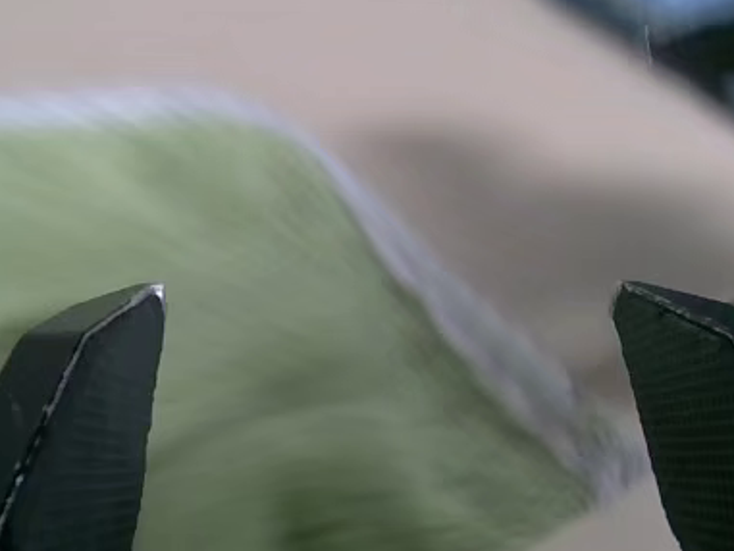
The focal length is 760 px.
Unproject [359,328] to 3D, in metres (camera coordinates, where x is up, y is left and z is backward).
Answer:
(-0.013, 0.002, -0.186)

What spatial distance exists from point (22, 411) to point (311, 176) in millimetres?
158

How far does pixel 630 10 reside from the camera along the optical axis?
0.39 m

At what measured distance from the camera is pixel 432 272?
0.21 meters

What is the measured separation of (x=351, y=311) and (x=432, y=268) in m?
0.03

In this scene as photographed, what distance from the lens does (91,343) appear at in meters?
0.07

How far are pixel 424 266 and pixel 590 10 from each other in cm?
25.5

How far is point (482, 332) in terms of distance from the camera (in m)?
0.20

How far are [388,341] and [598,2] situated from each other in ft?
0.94

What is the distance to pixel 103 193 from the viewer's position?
0.589 feet

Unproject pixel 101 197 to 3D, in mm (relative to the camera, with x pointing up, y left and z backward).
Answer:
(19, 63, -178)

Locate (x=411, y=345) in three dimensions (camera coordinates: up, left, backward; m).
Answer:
(-0.017, -0.011, -0.189)

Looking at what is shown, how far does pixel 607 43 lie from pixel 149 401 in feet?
1.17

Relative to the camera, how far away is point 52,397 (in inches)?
2.61

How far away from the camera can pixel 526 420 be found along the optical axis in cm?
18.8

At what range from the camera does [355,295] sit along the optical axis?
192mm

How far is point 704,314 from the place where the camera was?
85mm
